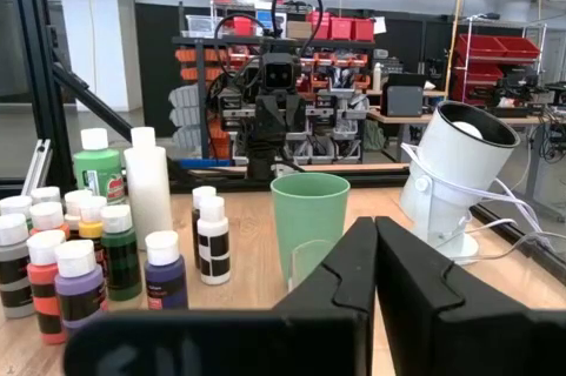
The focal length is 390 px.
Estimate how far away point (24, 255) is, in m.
0.36
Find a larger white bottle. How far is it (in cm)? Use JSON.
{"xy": [148, 189], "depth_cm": 49.0}
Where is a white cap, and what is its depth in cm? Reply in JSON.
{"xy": [7, 227], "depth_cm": 35.6}
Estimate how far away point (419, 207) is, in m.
0.49
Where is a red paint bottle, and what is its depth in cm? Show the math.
Location: (46, 240)
Edges: (46, 230), (47, 343)
Span in the image = √((47 − 46)² + (343 − 230)²) = 113 px
Real span ≈ 10.3 cm
Distance = focal length × real span ÷ span in the image = 390 × 10.3 ÷ 113 = 35.5 cm
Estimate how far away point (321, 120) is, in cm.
229.2
